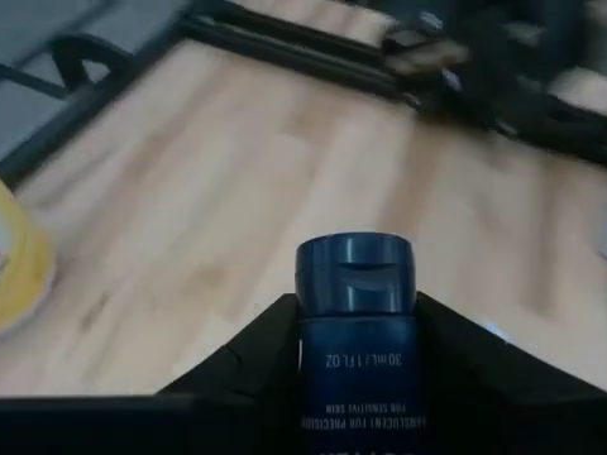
**Question:** What margin of depth does the point at x=377, y=22 have over the point at x=378, y=360? Tell me briefly.
**Answer:** My estimate is 513 mm.

**Question:** Report the depth value at the point at x=251, y=219. Tell me briefly.
**Answer:** Looks like 385 mm.

**Question:** Say the depth of the point at x=468, y=104. Tell me briefly.
**Answer:** Roughly 463 mm from the viewpoint.

**Question:** What is the depth value of the point at x=67, y=194? Tell me briefly.
**Answer:** It's 390 mm away.

**Question:** Checking: how far is the point at x=376, y=36 from the point at x=377, y=22? Tell me briefly.
**Answer:** approx 49 mm

**Question:** what is distance of the point at x=71, y=381 to the camera
Tell me briefly.
**Answer:** Its depth is about 293 mm.

**Question:** What depth would a depth sensor at the camera report for the point at x=376, y=36? Tell me briefly.
**Answer:** The camera is 563 mm from the point at x=376, y=36.

**Question:** How far apart are the point at x=378, y=360 and the point at x=468, y=104 in real space, point to point? Tell me briefly.
**Answer:** roughly 451 mm

